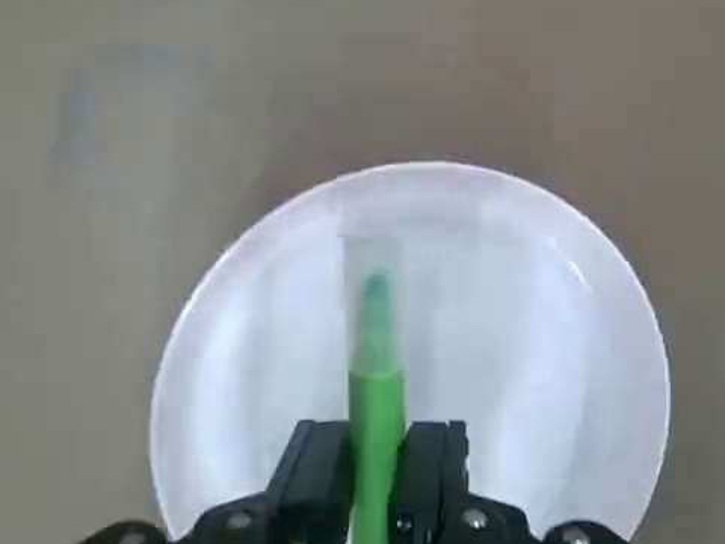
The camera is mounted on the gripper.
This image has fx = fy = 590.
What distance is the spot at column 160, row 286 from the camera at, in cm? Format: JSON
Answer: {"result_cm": 20.9}
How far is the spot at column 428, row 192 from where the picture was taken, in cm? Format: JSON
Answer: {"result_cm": 20.1}
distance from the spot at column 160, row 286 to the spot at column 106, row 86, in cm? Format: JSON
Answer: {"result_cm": 6.9}
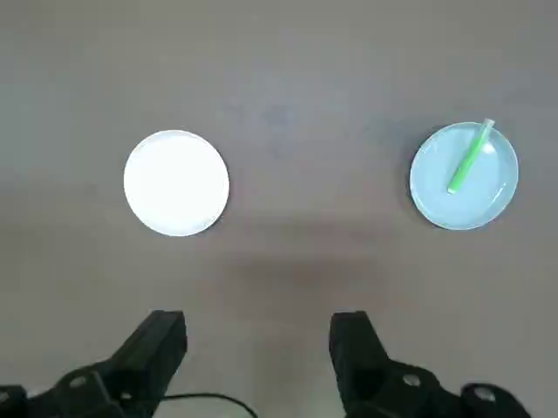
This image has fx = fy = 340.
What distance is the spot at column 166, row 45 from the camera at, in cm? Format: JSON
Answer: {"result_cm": 56.8}
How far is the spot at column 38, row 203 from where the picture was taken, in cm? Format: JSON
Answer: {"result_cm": 60.8}
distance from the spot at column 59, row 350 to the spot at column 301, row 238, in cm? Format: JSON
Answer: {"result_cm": 51.8}
